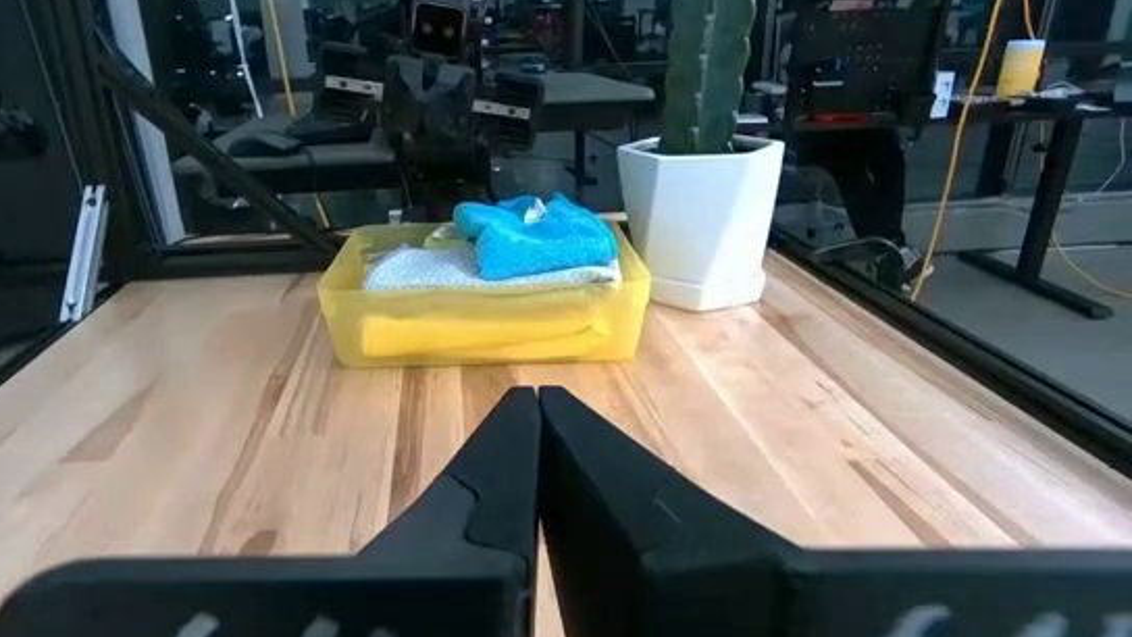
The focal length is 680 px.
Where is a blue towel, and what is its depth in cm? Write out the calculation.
Pixel: (564, 242)
Edge pixels: (475, 242), (605, 225)
Apparent size = √((605 - 475)² + (242 - 225)²) = 131 px
True size ≈ 10.3 cm
Depth = focal length · true size / apparent size = 680 · 10.3 / 131 = 53.5 cm
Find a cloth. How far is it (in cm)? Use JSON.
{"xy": [413, 267], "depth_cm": 54.2}
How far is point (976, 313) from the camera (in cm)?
256.0
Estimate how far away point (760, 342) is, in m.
0.550
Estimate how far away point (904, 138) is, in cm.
243.5
